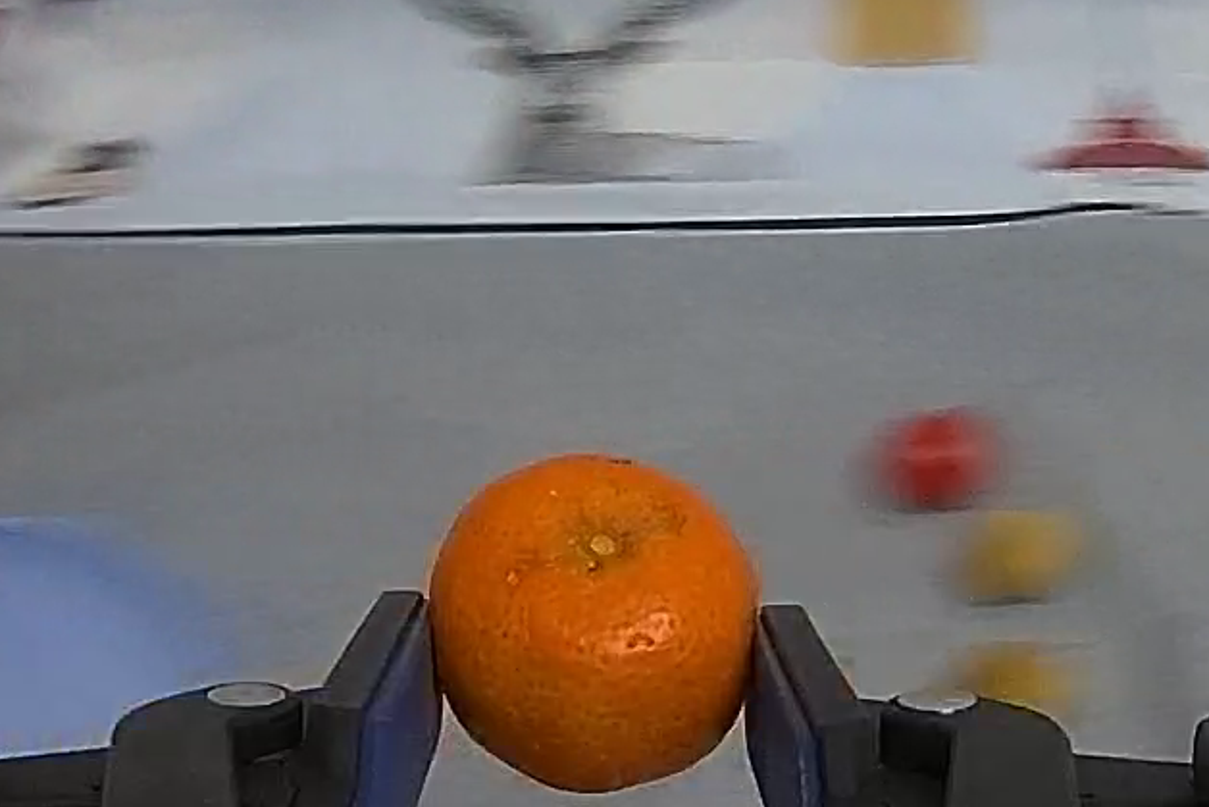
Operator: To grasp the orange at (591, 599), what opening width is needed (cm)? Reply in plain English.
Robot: The breadth of the orange at (591, 599) is about 3 cm.
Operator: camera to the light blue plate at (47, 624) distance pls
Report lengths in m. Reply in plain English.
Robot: The light blue plate at (47, 624) is at a depth of 0.42 m.
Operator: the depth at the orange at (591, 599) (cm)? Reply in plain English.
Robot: In this image, the depth of the orange at (591, 599) is roughly 13 cm.
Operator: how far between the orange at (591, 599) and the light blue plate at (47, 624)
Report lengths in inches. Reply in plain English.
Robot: As the crow flies, the orange at (591, 599) to the light blue plate at (47, 624) is 13 in.
